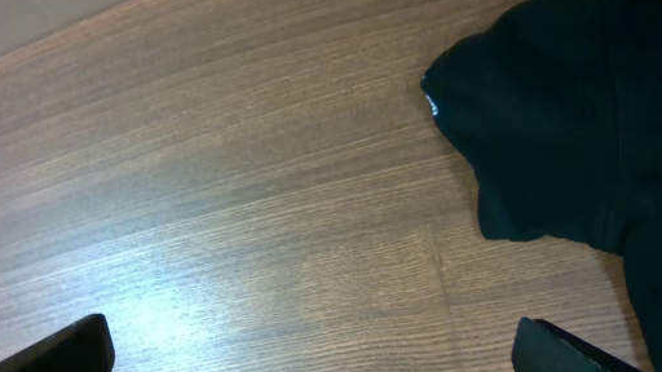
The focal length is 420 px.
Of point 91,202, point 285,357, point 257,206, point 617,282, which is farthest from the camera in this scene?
point 91,202

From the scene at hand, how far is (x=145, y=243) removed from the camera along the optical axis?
33.2cm

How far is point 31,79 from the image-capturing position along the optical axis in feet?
1.323

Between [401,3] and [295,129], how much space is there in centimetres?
13.0

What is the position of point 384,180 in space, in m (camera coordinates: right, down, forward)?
(0.038, -0.004, 0.300)

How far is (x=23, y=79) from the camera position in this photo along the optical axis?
406 mm

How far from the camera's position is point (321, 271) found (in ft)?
0.968

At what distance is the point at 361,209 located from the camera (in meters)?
0.299

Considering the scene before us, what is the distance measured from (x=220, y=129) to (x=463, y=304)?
224 mm

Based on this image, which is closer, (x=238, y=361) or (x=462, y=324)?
(x=462, y=324)

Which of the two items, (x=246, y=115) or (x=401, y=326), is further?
(x=246, y=115)

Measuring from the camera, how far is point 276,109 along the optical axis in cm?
33.3

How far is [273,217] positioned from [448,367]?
0.508 feet

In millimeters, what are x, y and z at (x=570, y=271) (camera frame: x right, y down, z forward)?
(147, 53, 260)

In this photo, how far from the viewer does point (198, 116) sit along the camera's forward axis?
13.70 inches

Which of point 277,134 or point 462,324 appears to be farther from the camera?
point 277,134

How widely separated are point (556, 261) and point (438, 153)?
10.1cm

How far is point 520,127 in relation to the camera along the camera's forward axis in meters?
0.267

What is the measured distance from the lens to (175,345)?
0.308 meters

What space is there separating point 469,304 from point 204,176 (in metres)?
0.217

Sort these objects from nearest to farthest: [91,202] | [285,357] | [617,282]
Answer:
1. [617,282]
2. [285,357]
3. [91,202]

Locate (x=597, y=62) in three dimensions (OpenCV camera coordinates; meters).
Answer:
(0.166, -0.077, 0.262)

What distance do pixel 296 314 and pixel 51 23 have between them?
0.372m
